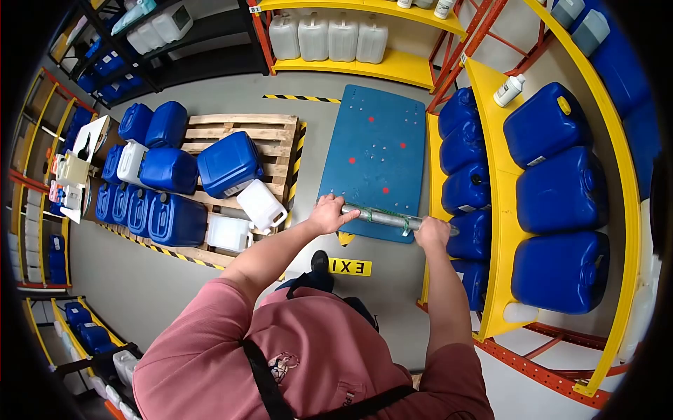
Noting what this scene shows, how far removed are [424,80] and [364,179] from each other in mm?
1172

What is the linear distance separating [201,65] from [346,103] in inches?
76.85

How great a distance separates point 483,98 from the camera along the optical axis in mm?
786

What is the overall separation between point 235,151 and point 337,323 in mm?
1134

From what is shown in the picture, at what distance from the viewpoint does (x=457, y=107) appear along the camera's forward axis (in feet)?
3.834

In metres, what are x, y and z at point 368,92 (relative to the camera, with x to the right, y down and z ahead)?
(0.218, -0.863, 1.474)

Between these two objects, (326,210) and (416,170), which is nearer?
(326,210)

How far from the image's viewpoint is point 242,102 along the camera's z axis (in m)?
1.708

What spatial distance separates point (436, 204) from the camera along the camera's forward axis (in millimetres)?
1389

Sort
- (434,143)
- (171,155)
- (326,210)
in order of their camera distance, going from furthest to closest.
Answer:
(434,143) > (171,155) > (326,210)

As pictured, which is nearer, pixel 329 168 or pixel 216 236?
pixel 216 236

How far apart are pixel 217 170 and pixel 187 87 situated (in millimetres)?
1755

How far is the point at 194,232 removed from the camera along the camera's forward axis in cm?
114.3

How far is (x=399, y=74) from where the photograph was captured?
63.41 inches

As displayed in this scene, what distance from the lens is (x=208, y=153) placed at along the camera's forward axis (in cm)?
114.3

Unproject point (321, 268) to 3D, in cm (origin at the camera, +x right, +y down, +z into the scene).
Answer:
(-11.3, 39.8, 133.6)

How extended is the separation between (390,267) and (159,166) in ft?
5.596

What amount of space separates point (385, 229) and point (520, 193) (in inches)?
33.29

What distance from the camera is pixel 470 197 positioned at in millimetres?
1034

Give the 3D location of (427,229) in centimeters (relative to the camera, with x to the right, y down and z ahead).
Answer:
(24.1, 6.4, 55.2)

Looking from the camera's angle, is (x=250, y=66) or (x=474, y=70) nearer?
(x=474, y=70)

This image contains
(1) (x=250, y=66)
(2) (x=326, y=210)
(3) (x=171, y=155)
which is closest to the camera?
(2) (x=326, y=210)

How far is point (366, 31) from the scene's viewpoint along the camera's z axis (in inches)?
49.47
